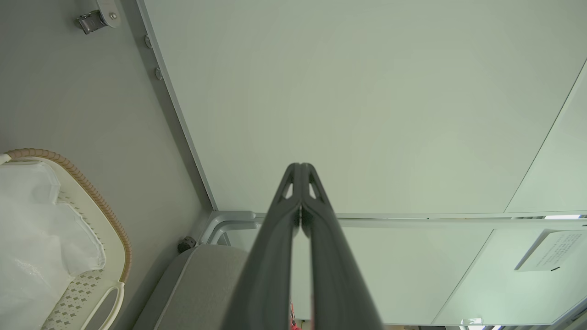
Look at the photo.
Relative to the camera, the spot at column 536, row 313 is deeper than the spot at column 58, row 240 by 85.2 cm.
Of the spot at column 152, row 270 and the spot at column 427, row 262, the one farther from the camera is the spot at column 427, row 262.
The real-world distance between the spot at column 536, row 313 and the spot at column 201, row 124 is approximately 211.7 cm.
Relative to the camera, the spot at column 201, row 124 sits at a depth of 72.8 cm.
